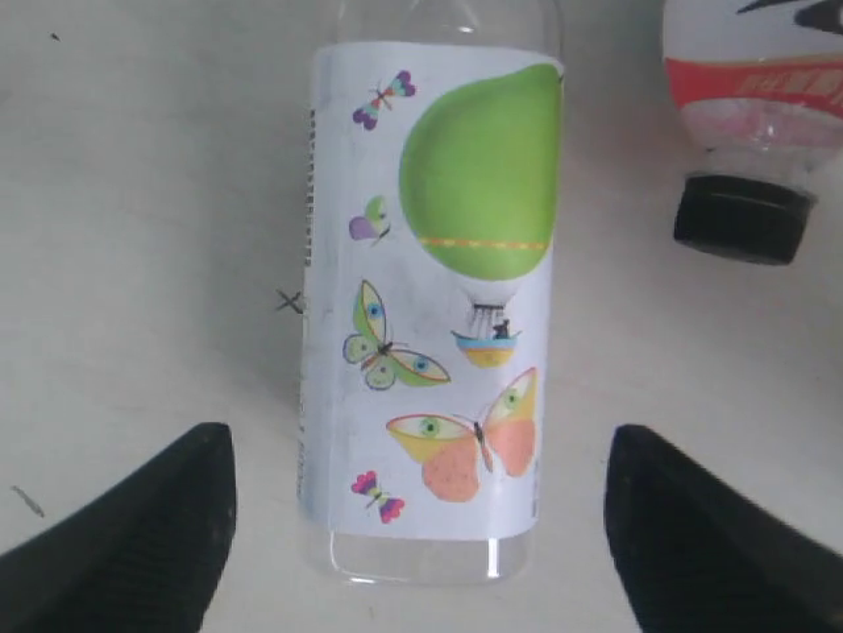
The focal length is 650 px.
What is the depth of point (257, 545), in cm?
21.2
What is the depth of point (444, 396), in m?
0.14
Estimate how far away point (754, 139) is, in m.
0.16
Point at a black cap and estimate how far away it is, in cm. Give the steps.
Pixel: (733, 216)
Opposite edges: (735, 259), (751, 179)
Size in pixels = √((751 − 735)² + (259 − 179)²) = 82 px
True size ≈ 2.1 cm
Distance from the camera = focal length × true size ÷ size in pixels = 650 × 2.1 ÷ 82 = 16.6 cm
